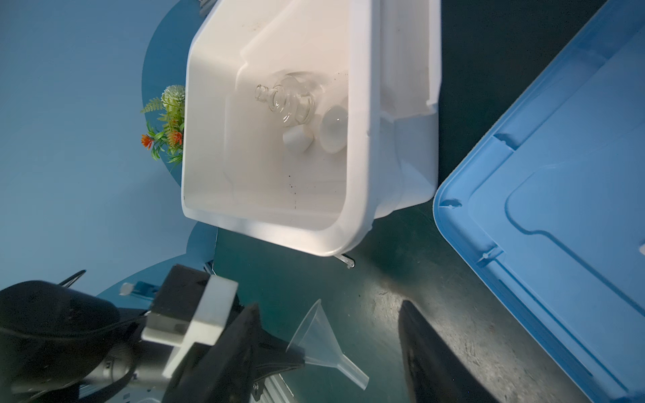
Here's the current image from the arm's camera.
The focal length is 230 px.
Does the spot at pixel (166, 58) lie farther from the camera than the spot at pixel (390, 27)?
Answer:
Yes.
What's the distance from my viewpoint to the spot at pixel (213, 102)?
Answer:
It's about 35.2 cm away.
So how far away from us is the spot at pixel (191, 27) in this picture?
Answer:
Depth: 58.6 cm.
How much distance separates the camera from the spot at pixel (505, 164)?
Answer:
Maybe 20.0 cm.
